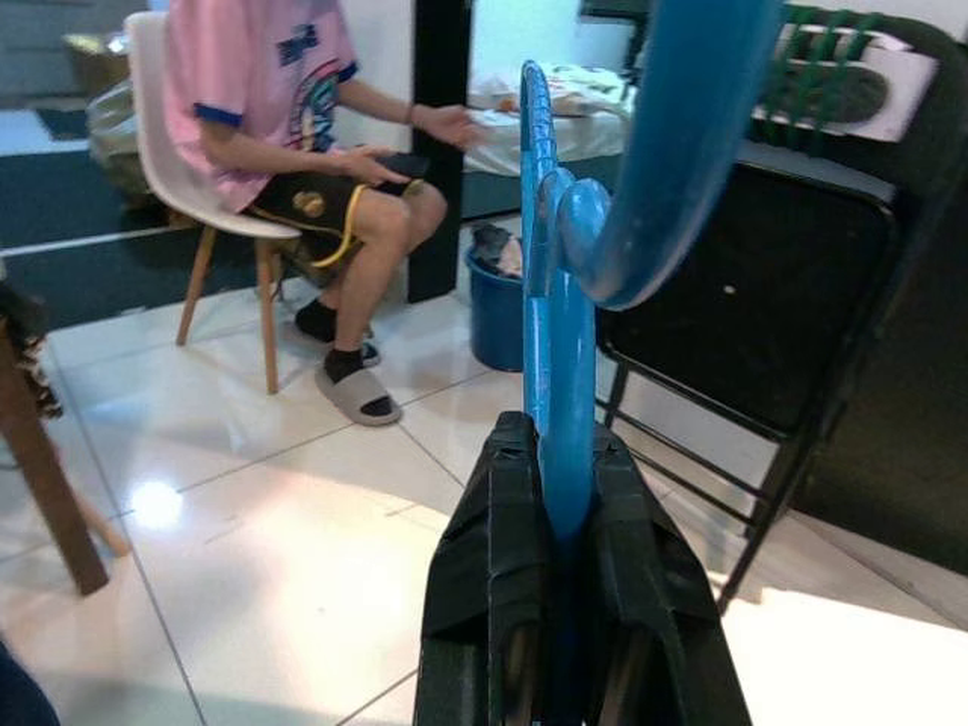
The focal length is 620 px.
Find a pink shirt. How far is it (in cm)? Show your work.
Position in the image: (257, 67)
Opposite edges: (167, 105), (335, 105)
Span in pixels = 335 − 167 = 168 px
True span ≈ 31.1 cm
Distance = focal length × true span / span in pixels = 620 × 31.1 / 168 = 114.8 cm
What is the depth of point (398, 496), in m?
1.09
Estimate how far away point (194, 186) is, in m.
1.23
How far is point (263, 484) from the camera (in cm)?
108.2
